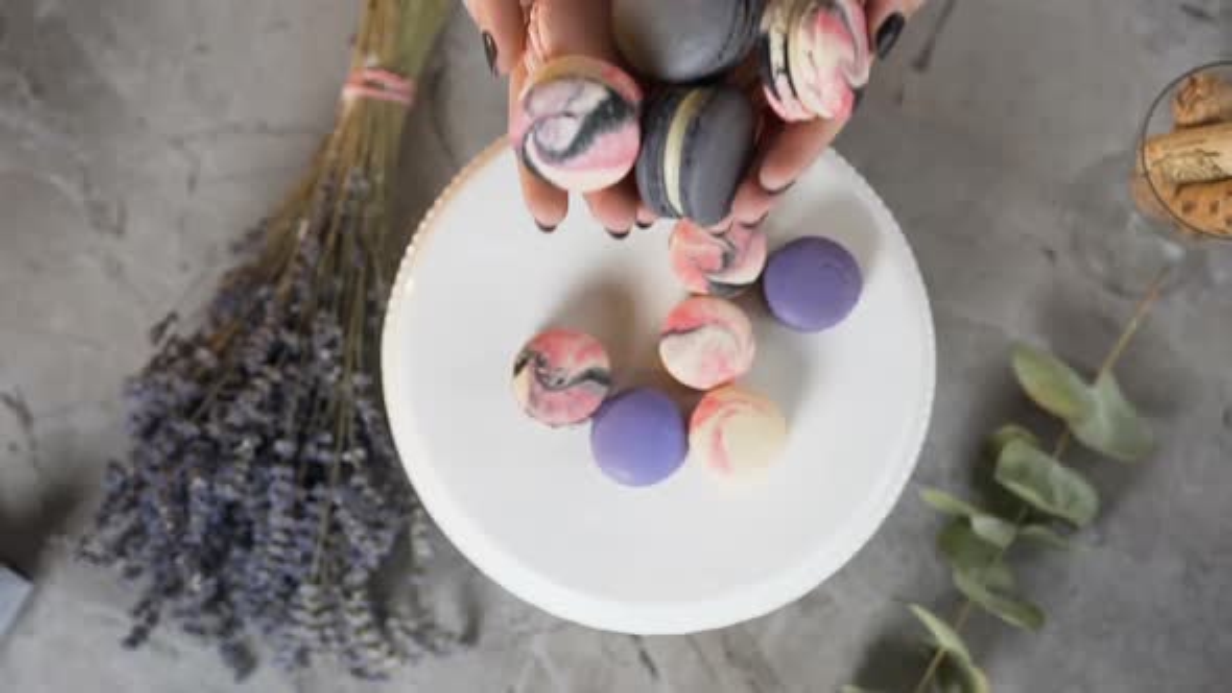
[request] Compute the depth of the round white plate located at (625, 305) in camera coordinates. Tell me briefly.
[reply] Somewhere near 856 mm.
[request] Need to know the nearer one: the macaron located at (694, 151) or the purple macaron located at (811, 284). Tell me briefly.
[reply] The macaron.
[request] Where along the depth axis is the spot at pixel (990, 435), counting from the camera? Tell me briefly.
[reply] About 963 mm from the camera.
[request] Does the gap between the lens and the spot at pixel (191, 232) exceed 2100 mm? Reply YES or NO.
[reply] NO
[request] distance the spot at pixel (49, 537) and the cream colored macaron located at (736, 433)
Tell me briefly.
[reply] Around 368 mm.
